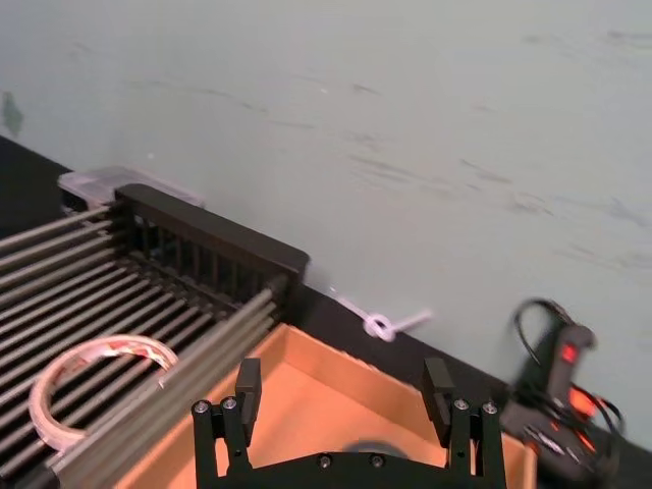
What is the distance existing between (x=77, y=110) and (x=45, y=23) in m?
0.111

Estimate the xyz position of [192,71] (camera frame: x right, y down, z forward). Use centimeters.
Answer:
(-14.5, -19.0, 42.4)

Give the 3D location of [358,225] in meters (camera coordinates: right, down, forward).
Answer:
(0.029, -0.024, 0.387)

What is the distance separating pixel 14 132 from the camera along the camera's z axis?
2.247 ft

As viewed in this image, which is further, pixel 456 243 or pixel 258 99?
pixel 258 99

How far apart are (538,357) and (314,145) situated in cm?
27.0

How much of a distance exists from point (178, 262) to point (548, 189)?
12.74 inches

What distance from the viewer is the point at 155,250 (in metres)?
0.415

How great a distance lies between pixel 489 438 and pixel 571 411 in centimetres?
18.3

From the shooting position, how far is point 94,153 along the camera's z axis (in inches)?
22.79

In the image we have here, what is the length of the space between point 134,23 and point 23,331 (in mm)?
342

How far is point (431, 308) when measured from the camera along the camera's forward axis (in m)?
0.379

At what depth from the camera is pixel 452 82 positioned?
0.965 feet

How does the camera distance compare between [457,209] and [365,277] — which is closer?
[457,209]

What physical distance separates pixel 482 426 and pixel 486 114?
0.226 meters

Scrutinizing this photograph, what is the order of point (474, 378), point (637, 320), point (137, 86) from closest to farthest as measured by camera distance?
1. point (637, 320)
2. point (474, 378)
3. point (137, 86)

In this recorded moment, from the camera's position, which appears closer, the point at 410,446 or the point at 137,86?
the point at 410,446

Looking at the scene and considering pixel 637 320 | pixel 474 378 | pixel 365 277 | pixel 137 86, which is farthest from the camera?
pixel 137 86

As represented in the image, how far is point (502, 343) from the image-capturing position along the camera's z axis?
0.355m

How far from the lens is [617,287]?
288mm

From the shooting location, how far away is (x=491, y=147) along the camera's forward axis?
0.974 ft

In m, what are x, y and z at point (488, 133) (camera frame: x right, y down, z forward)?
(0.118, -0.086, 0.295)

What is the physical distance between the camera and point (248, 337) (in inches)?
11.88
